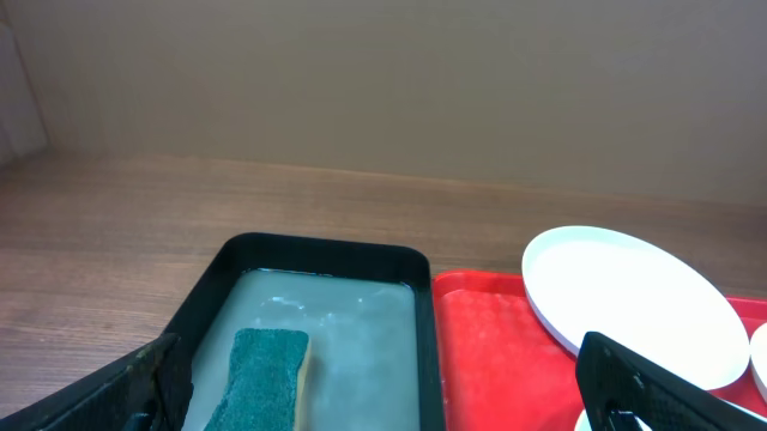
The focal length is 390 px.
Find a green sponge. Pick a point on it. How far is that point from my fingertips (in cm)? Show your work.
Where the fingertips would meet: pixel (379, 354), depth ≈ 9.5 cm
Green sponge: pixel (259, 405), depth ≈ 23.4 cm
Forward = object depth − fingertip depth = 23.4 − 9.5 = 13.9 cm
Right of the fingertips ≈ -7.4 cm
Down from the fingertips ≈ 8.1 cm
Straight-line distance = √(forward² + right² + down²) = √(13.9² + (-7.4)² + 8.1²) = 17.7 cm
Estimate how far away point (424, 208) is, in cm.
54.1
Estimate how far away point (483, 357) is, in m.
0.32
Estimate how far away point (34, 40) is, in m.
0.55
